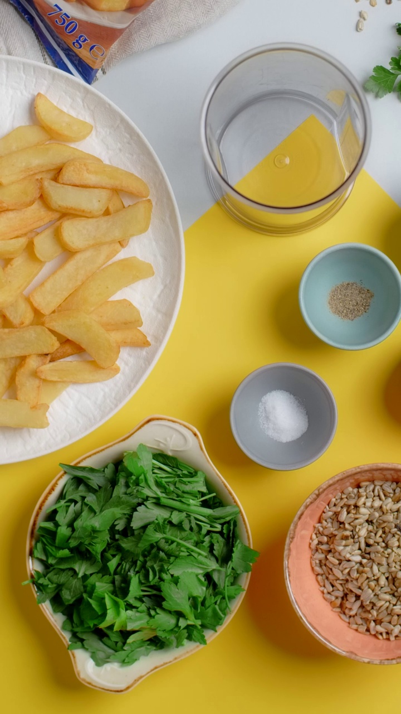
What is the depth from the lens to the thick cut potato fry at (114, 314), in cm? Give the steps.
Edges: (94, 317), (139, 312)
True size across the view ≈ 3.1 cm
Size in the image = √((139 - 94)² + (317 - 312)²) = 45 px
Focal length ≈ 1330 px
Distance from the camera = focal length · true size / size in the image = 1330 · 3.1 / 45 = 91.6 cm
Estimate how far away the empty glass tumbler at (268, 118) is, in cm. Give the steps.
Edges: (284, 43), (284, 235)
True size across the view ≈ 13.4 cm
Size in the image = 235 - 43 = 192 px
Distance from the camera = focal length · true size / size in the image = 1330 · 13.4 / 192 = 92.8 cm
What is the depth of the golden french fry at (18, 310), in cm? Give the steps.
Edges: (12, 302), (30, 324)
True size across the view ≈ 1.9 cm
Size in the image = √((30 - 12)² + (324 - 302)²) = 28 px
Distance from the camera = focal length · true size / size in the image = 1330 · 1.9 / 28 = 90.2 cm
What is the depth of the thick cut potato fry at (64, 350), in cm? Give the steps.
Edges: (49, 361), (83, 350)
True size across the view ≈ 2.4 cm
Size in the image = √((83 - 49)² + (361 - 350)²) = 36 px
Distance from the camera = focal length · true size / size in the image = 1330 · 2.4 / 36 = 88.7 cm
